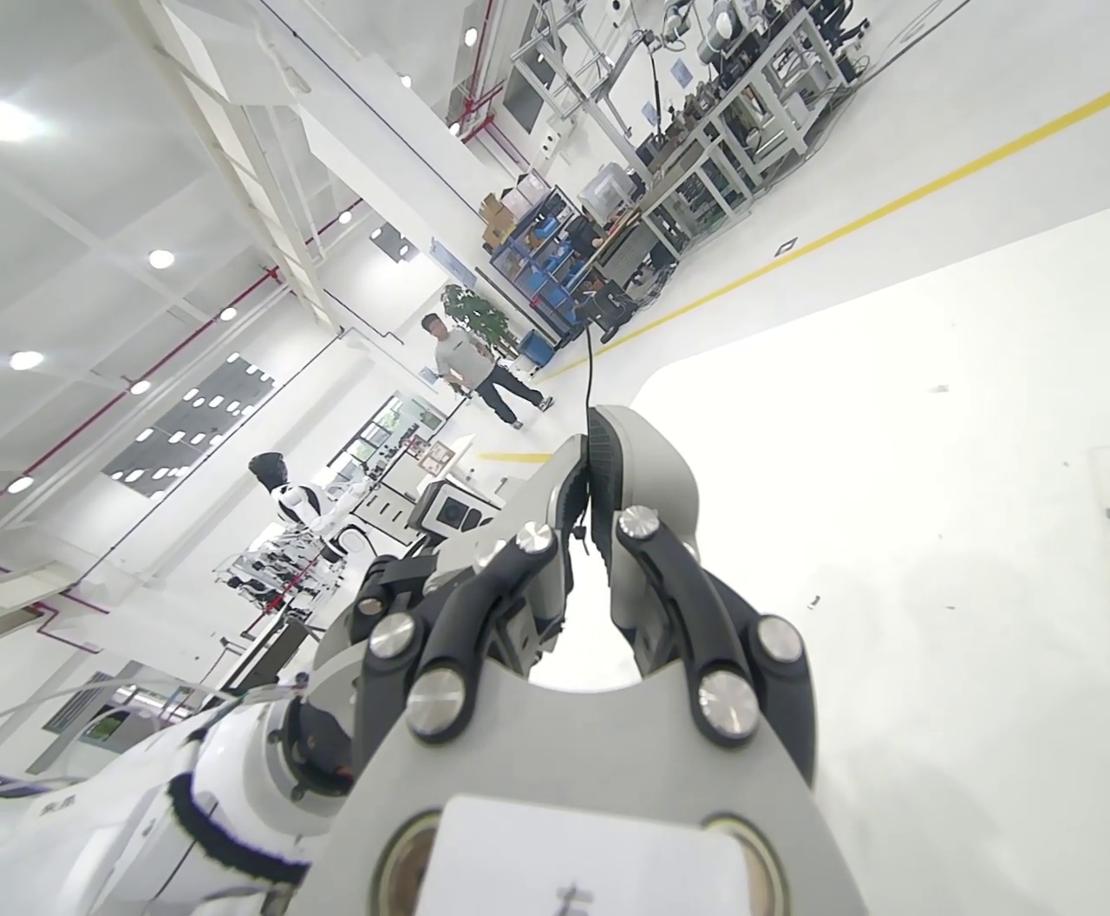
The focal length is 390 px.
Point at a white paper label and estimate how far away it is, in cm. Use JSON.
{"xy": [499, 857], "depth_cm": 4.6}
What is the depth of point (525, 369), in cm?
570.5
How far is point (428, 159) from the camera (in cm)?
435.9
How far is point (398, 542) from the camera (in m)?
3.302
